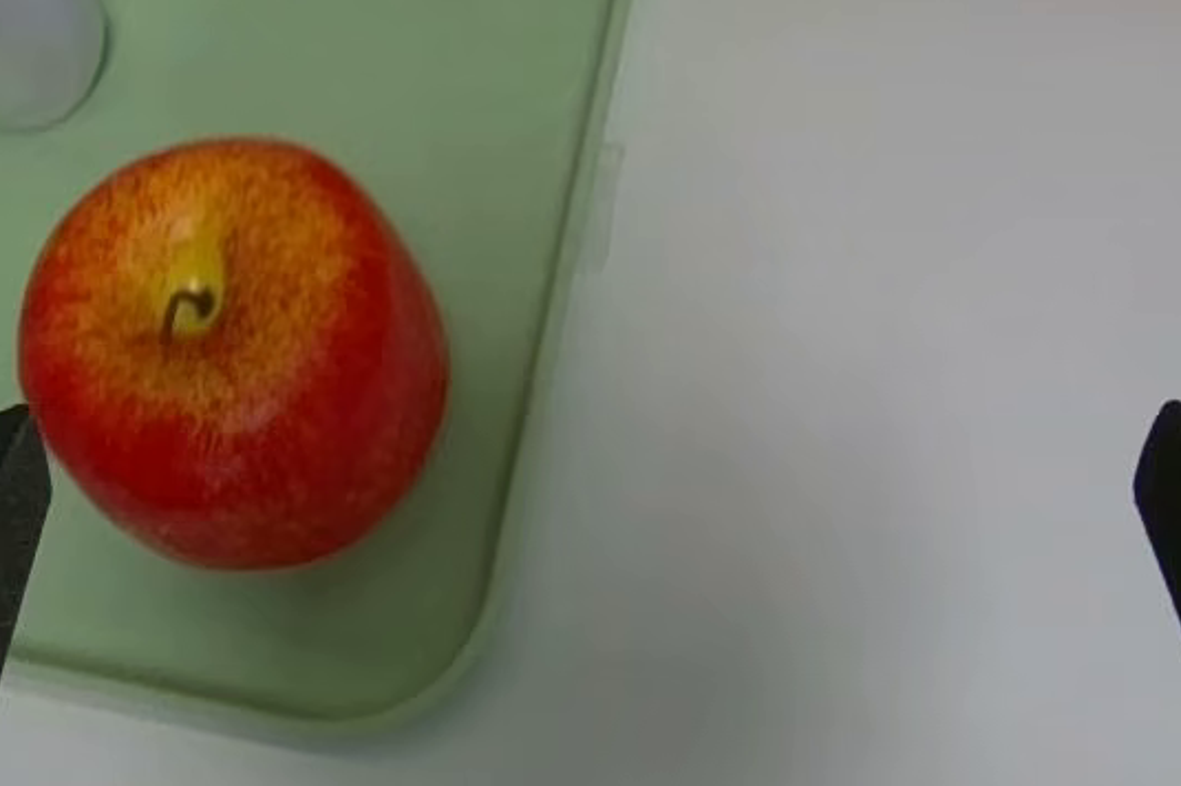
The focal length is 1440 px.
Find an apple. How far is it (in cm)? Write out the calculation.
Location: (232, 319)
Opposite edges: (97, 188), (373, 524)
Apparent span = sqrt((373 - 97)**2 + (524 - 188)**2) = 435 px
Actual span ~ 7.9 cm
Distance = focal length * actual span / apparent span = 1440 * 7.9 / 435 = 26.2 cm
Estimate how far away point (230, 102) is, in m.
0.338
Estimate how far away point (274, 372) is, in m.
0.239
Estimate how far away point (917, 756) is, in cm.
27.0
